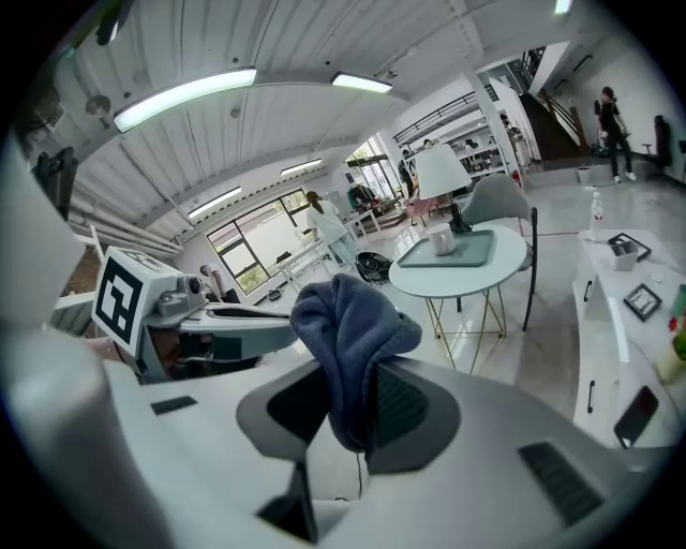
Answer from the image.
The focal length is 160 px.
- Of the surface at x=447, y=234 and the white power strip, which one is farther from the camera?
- I can't tell, because I don't see any white power strip.
- How far is the surface at x=314, y=212 away from the surface at x=358, y=328? [feet] A rough figure will do.
- 9 ft
- Pick the farther one: the dark blue cloth or the surface at x=232, y=144.
- The surface at x=232, y=144
